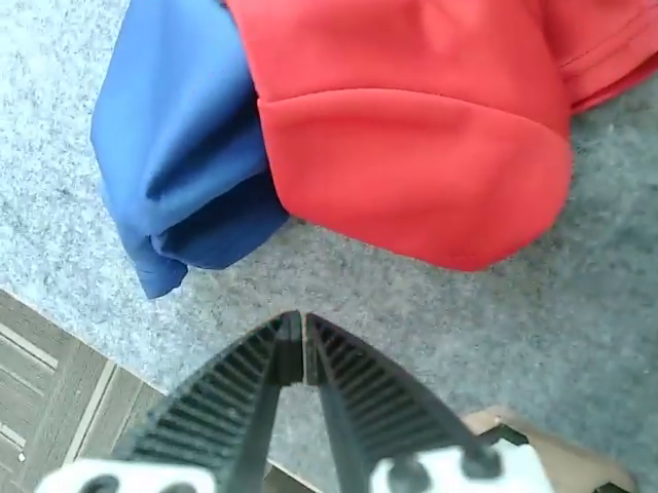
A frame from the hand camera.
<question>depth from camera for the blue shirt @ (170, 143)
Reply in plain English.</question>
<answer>From the viewpoint of this photo, the blue shirt @ (170, 143) is 13.2 cm away.</answer>
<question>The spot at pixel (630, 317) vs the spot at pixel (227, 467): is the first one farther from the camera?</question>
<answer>Yes.</answer>
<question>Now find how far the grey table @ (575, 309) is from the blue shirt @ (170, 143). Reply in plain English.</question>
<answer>The real-world distance between the blue shirt @ (170, 143) and the grey table @ (575, 309) is approximately 19.0 cm.</answer>
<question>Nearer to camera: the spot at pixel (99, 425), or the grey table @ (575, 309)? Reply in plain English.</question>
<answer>Between the spot at pixel (99, 425) and the grey table @ (575, 309), the one closer to the camera is the grey table @ (575, 309).</answer>
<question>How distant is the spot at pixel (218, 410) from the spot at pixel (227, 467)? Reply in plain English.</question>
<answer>From the spot at pixel (227, 467) to the spot at pixel (218, 410) it is 1.5 cm.</answer>
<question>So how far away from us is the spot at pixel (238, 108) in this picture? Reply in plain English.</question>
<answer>The spot at pixel (238, 108) is at a depth of 13.4 cm.</answer>
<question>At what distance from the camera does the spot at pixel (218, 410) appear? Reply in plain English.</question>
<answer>Along the camera's viewing axis, the spot at pixel (218, 410) is 9.2 cm out.</answer>
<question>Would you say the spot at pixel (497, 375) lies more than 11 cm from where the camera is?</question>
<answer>Yes.</answer>
